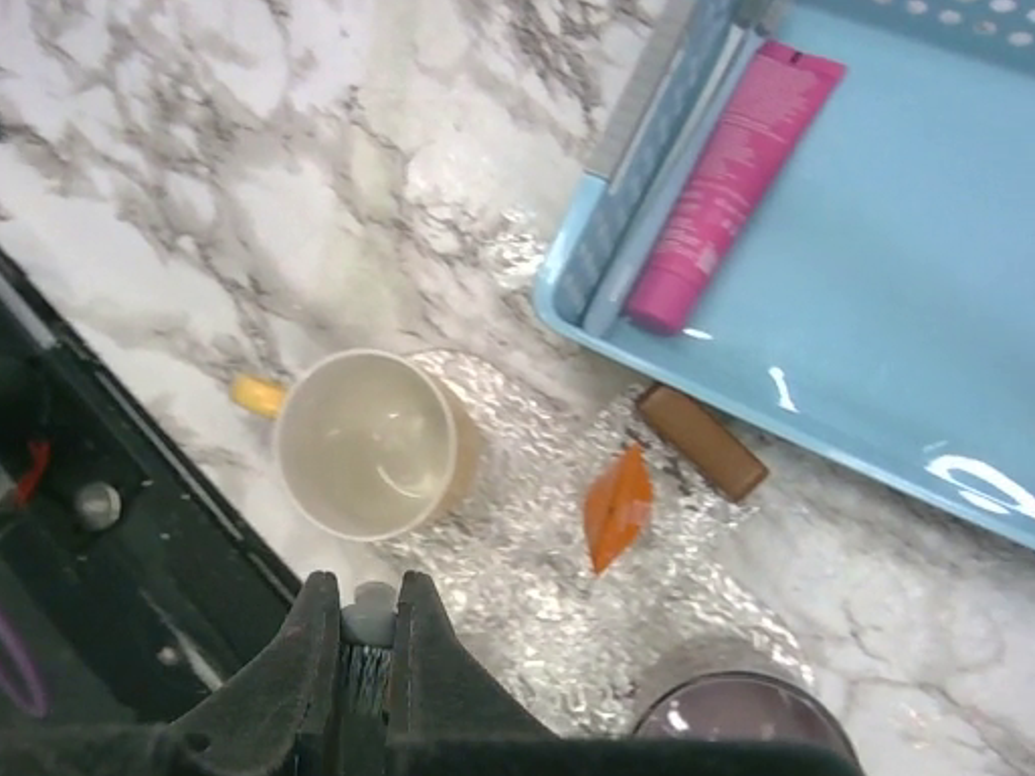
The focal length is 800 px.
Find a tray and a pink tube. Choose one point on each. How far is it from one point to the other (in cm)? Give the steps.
Tray: pixel (872, 322), depth ≈ 37.3 cm
Pink tube: pixel (785, 83), depth ≈ 37.3 cm
Offset in the image plane ≈ 12.1 cm
Depth offset = 37.3 − 37.3 = 0.0 cm
Total distance = √(offset in the image plane² + depth offset²) = √(12.1² + 0.0²) = 12.1 cm
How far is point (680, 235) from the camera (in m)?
0.372
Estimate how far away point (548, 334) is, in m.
0.416
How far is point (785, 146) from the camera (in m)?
0.370
